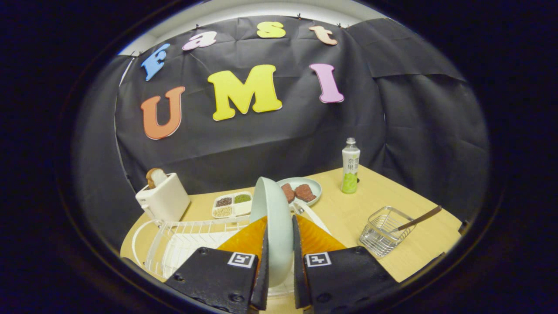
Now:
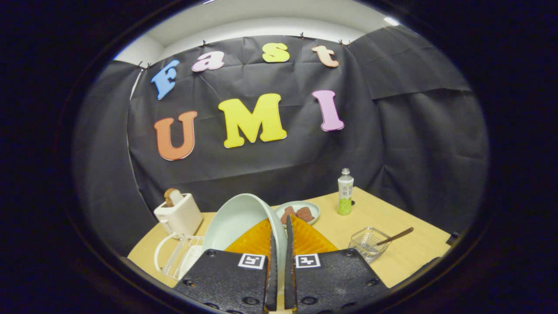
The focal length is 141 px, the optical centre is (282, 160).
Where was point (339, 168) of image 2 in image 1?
[341, 140]
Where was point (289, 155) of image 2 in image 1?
[284, 127]
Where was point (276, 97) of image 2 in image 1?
[270, 68]
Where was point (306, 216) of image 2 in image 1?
[306, 195]
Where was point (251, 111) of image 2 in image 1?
[243, 82]
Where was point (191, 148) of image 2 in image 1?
[177, 124]
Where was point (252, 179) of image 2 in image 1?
[244, 154]
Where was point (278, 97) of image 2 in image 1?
[273, 67]
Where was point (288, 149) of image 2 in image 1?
[284, 120]
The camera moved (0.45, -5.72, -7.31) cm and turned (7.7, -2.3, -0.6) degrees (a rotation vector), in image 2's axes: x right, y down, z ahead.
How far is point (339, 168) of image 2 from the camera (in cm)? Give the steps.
In image 1: (341, 140)
Lens distortion: small
With the camera's turn undone = (341, 140) rotated by (-7.7, 2.3, 0.6) degrees = (347, 160)
Disparity in x = 347 - 339 = 8 px, too small to triangulate
Depth ≈ 80.5 cm
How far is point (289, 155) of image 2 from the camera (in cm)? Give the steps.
In image 1: (284, 127)
Lens distortion: too large to triangulate
Depth ≈ 73.5 cm
